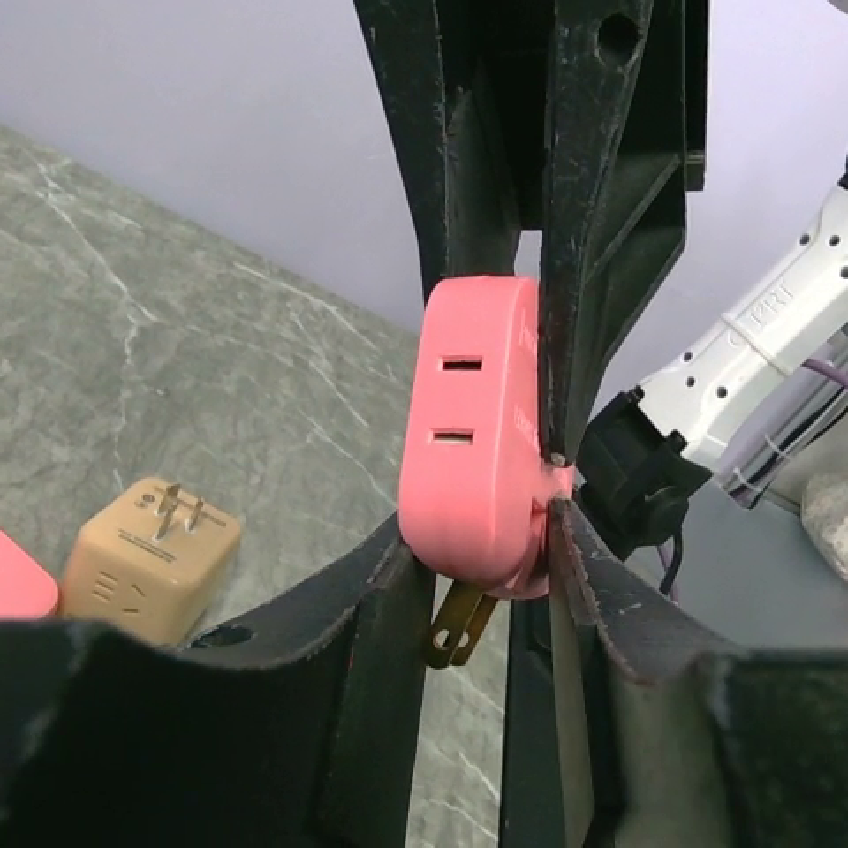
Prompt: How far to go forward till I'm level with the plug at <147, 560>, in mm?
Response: about 63 millimeters

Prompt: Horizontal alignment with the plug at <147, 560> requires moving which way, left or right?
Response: left

